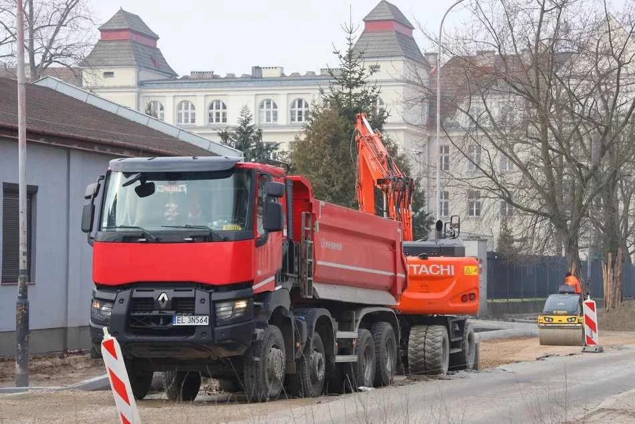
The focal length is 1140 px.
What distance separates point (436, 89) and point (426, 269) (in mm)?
20145

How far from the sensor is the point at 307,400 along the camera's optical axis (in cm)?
1462

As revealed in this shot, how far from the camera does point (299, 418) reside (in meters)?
12.4

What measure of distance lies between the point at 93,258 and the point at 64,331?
8.39 metres

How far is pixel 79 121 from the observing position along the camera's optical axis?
82.1 ft

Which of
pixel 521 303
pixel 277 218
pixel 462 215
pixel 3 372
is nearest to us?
pixel 277 218

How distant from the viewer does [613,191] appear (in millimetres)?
43188

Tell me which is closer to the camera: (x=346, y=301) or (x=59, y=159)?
(x=346, y=301)

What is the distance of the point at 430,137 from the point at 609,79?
9.18 metres

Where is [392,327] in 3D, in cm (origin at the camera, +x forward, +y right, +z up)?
(1856, 122, -188)

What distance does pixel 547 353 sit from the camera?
2561cm

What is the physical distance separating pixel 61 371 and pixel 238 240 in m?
7.49

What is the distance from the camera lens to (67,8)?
162 ft

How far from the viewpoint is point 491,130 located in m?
40.2

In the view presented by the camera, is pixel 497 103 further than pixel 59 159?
Yes

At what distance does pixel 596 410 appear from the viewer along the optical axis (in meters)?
13.7

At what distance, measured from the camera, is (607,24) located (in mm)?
37219

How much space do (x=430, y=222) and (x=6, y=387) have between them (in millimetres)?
32799

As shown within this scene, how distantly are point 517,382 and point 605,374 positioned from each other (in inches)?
105

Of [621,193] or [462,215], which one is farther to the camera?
[462,215]

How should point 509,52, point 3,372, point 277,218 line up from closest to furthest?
point 277,218, point 3,372, point 509,52

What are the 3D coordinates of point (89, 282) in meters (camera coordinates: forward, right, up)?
(22.91, -4.57, -1.42)

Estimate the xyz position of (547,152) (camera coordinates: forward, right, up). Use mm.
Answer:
(38469, 7762, 2017)
